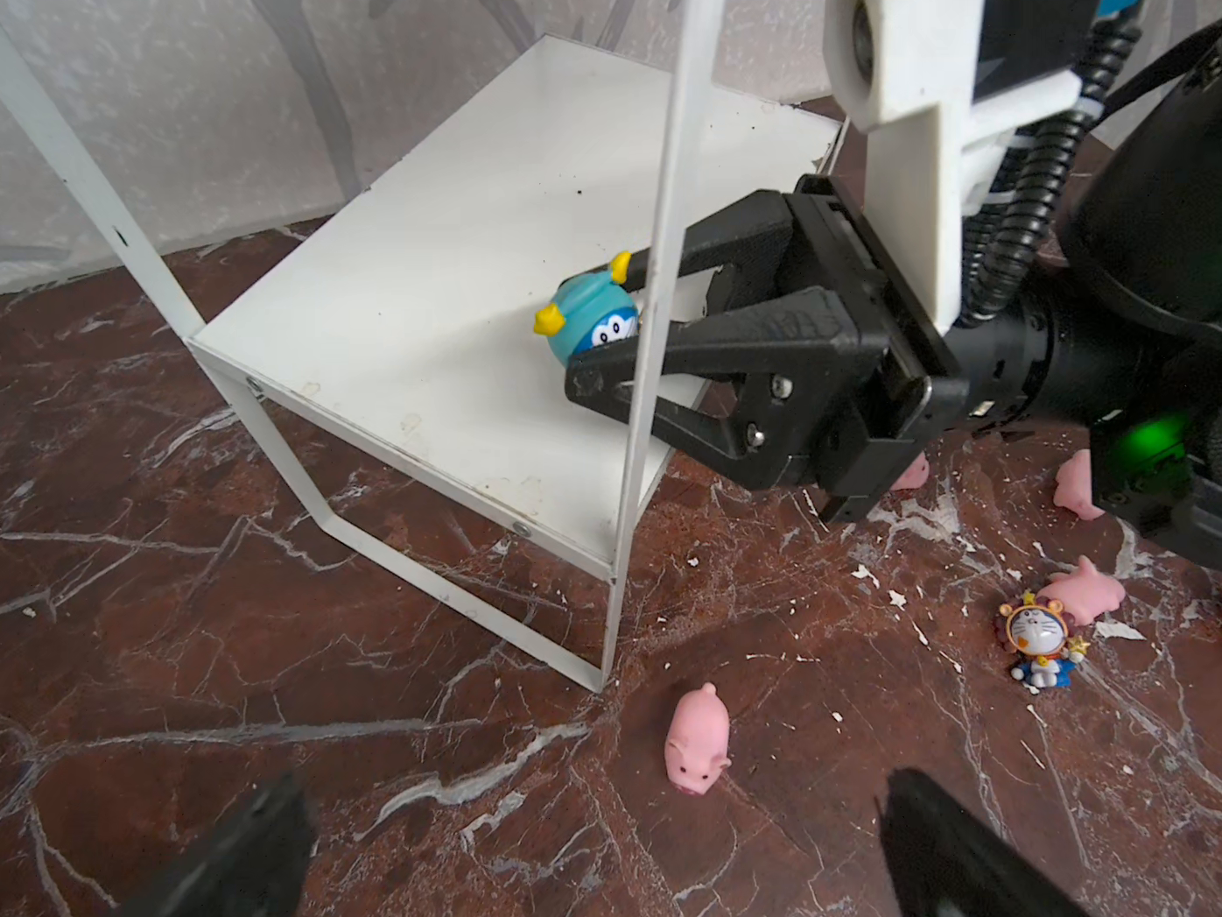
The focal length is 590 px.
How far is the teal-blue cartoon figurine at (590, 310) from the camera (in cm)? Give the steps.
Real size ≈ 2.0 cm
Edges: (574, 277), (606, 342)
Apparent size = sqrt((606 - 574)^2 + (342 - 277)^2) = 72 px
Depth = focal length * real size / apparent size = 590 * 2.0 / 72 = 16.4 cm
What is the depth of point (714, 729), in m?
0.306
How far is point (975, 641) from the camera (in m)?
0.357
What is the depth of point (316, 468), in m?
0.407
